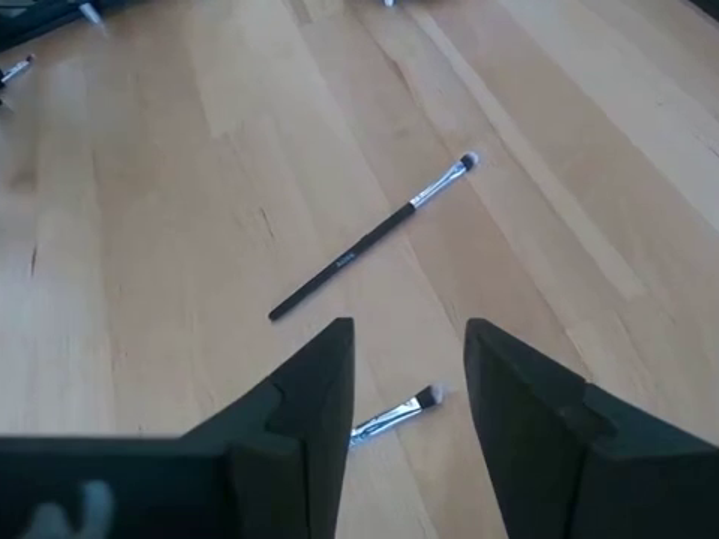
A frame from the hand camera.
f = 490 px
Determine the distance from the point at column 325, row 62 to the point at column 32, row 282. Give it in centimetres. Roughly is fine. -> 26 cm.
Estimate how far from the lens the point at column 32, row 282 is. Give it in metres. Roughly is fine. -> 0.33 m.
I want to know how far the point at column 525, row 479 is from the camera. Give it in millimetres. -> 76 mm.
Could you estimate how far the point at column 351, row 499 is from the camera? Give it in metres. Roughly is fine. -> 0.22 m.
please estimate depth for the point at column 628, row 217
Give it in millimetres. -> 257 mm.
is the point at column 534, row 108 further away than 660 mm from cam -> No.
